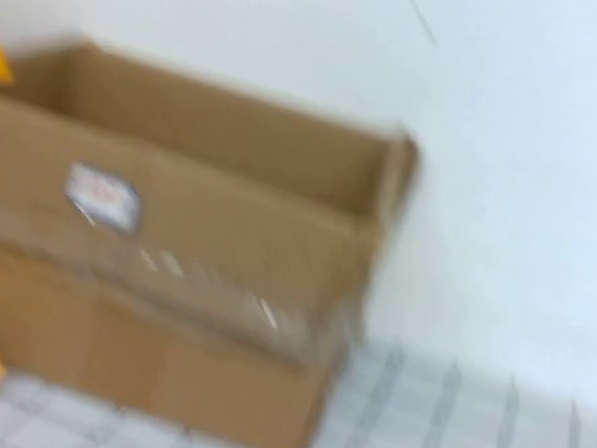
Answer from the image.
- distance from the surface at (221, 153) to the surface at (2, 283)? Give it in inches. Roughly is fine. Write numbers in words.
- Seven inches.
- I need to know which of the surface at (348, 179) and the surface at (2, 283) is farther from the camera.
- The surface at (348, 179).
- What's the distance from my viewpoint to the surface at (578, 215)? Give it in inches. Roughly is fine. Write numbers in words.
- Twenty-one inches.
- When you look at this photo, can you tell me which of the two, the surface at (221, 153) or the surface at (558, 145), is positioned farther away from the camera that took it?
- The surface at (221, 153).
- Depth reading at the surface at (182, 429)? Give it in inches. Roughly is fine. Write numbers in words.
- Eighteen inches.
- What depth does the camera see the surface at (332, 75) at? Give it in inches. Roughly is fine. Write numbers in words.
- Twenty-one inches.
